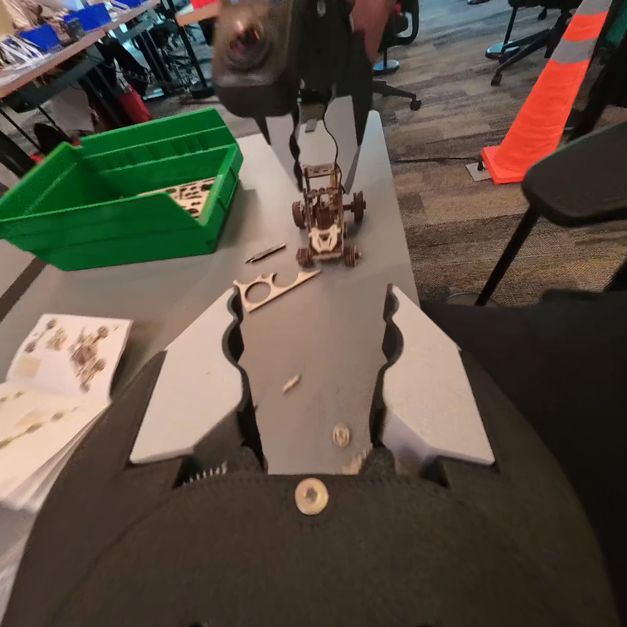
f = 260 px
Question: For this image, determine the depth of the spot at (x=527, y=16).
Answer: about 2.306m

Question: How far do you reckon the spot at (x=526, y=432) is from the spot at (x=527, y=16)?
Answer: about 3.908m

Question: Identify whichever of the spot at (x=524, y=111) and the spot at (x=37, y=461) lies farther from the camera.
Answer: the spot at (x=524, y=111)

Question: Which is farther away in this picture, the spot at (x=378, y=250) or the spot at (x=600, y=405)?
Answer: the spot at (x=378, y=250)

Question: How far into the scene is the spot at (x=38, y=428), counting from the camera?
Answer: about 0.241m

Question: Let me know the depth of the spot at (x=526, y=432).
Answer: about 0.064m

